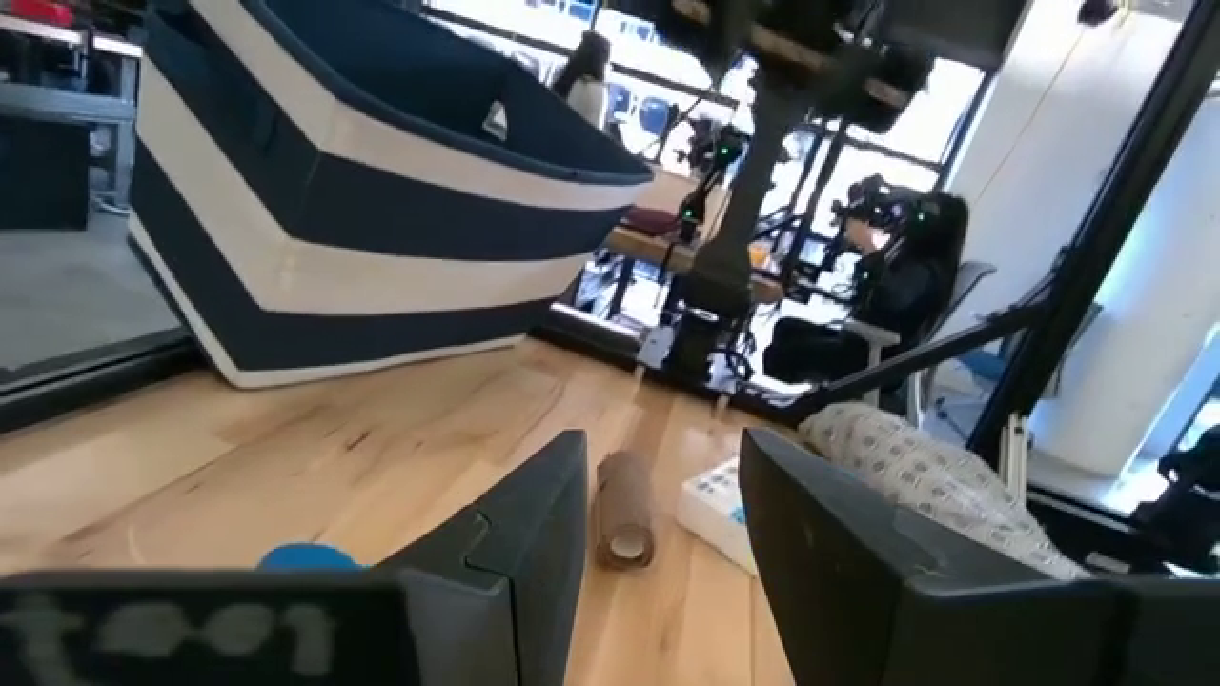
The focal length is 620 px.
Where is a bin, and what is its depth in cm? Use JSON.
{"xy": [370, 229], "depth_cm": 36.5}
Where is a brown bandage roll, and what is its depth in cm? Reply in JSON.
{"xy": [624, 486], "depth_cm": 44.4}
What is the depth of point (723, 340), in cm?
77.9
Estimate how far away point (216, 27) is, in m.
0.340
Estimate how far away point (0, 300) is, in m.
2.205
